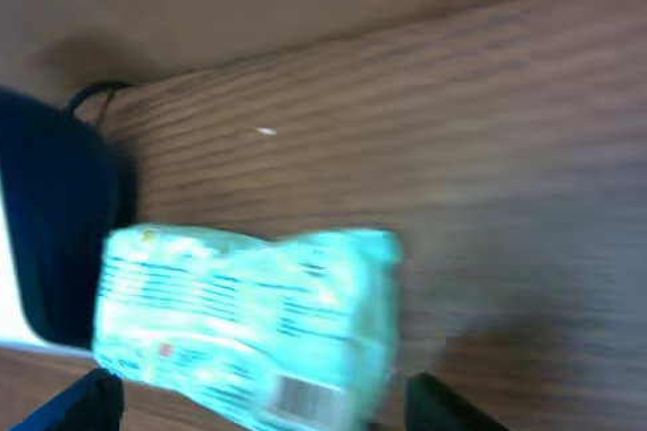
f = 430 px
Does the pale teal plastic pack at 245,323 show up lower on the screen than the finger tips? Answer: no
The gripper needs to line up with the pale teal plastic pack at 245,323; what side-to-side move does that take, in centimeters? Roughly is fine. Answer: 1 centimeter to the left
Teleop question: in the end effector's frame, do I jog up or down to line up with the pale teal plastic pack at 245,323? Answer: down
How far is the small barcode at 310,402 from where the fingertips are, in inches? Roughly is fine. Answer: 2 inches
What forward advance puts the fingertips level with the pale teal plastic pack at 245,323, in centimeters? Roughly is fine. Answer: 6 centimeters
